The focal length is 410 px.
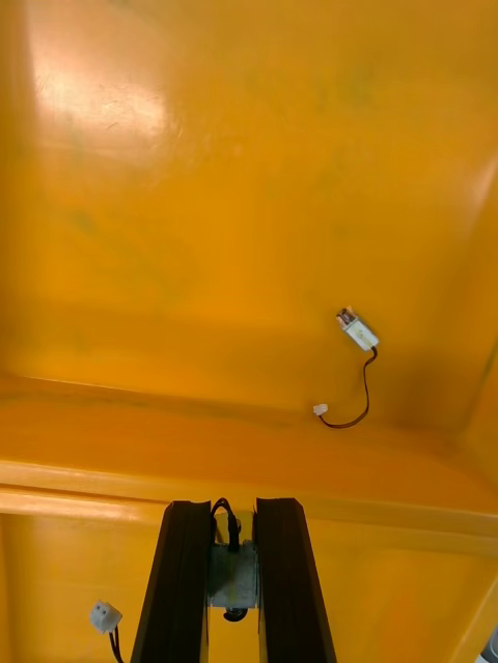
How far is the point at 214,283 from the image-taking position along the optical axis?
0.228m

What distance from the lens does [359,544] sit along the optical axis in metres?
0.215

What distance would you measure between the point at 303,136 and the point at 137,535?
28.2 cm

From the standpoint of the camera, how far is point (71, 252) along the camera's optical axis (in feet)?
0.721

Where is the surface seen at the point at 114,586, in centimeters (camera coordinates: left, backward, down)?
(9.5, -30.9, 20.4)

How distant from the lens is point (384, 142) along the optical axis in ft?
0.672

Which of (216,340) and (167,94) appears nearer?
(167,94)

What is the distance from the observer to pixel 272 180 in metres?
0.210

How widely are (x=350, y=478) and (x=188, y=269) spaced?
0.142 metres

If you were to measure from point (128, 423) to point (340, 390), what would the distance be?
0.425ft

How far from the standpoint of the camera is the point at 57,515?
20.0 cm

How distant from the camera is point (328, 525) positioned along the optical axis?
0.687 ft

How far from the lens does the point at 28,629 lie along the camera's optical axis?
32.4 centimetres

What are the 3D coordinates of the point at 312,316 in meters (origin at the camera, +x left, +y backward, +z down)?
(-0.043, -0.237, -0.003)

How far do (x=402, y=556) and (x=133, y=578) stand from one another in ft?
0.671

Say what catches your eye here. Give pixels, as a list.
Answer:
- black cable [231,519]

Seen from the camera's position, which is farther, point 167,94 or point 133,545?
point 133,545

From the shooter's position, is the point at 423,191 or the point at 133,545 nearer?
the point at 423,191
